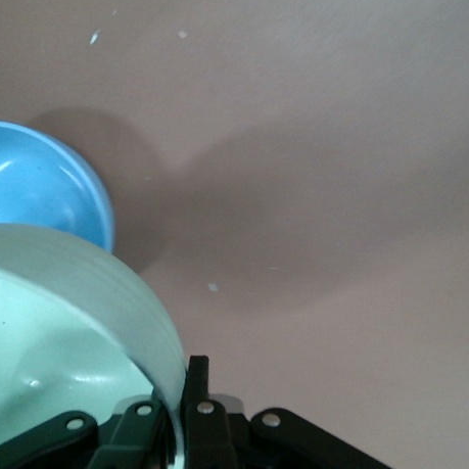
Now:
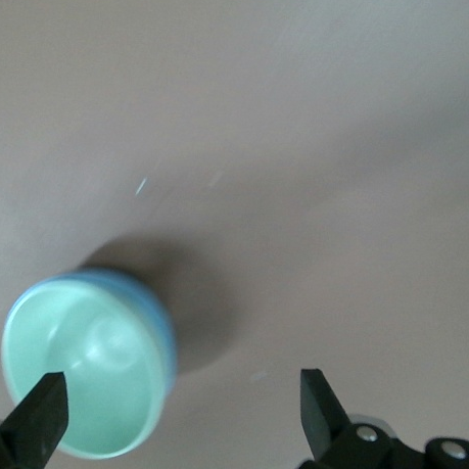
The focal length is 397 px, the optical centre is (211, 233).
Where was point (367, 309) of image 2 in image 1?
[348, 208]
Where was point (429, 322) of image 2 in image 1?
[416, 228]
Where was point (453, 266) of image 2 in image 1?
[449, 159]
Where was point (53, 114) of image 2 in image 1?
out of view
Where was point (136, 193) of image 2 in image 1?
[90, 45]
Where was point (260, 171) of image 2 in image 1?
[239, 24]
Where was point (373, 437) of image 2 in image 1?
on the gripper
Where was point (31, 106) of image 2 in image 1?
out of view
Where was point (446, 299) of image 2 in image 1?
[437, 201]
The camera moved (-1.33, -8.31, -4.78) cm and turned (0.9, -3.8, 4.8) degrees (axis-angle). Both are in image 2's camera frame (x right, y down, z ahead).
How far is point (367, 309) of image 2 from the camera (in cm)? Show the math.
Same point in image 1: (348, 208)
Lens distortion: small
Without the rotation = (348, 208) rotated by (-0.9, 3.8, -4.8) degrees = (376, 201)
Parallax in y = 201 - 309 = -108 px
Pixels from centre = 201 - 233 = -32 px
Depth = (focal length * move down - pixels from centre * move ahead) / parallax = (397 * (-8.31) - (-32) * (-4.78)) / (-108) = (-3299.07 - 152.96) / (-108) = -3452.03 / (-108) = 32.0 cm
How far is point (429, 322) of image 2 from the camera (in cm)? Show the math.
Same point in image 1: (416, 228)
Lens distortion: small
Without the rotation = (416, 228) rotated by (-0.9, 3.8, -4.8) degrees = (450, 215)
Parallax in y = 215 - 322 = -107 px
Pixels from centre = 215 - 233 = -18 px
Depth = (focal length * move down - pixels from centre * move ahead) / parallax = (397 * (-8.31) - (-18) * (-4.78)) / (-107) = (-3299.07 - 86.04) / (-107) = -3385.11 / (-107) = 31.6 cm
